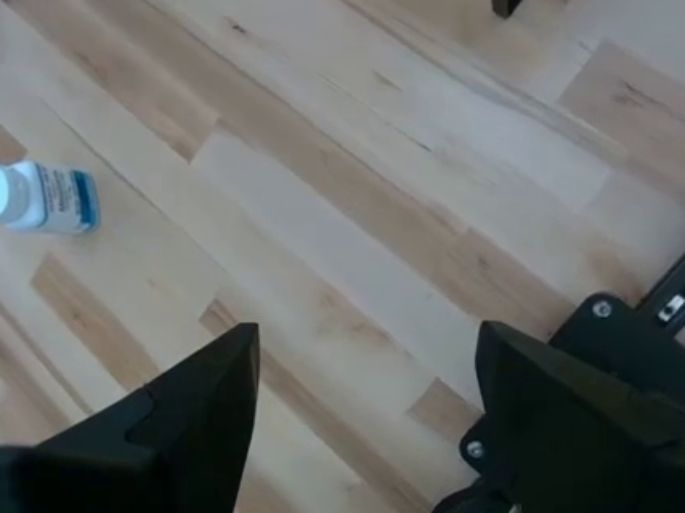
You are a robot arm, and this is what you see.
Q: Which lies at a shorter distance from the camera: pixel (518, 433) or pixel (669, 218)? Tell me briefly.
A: Pixel (518, 433), it seems.
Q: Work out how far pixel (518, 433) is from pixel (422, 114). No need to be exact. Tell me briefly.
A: Somewhere around 11 inches.
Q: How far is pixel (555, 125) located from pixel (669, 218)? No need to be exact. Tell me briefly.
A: 3 inches
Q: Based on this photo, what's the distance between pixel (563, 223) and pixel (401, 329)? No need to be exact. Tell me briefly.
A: About 5 inches.
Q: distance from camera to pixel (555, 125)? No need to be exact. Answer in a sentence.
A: I'd say 12 inches.
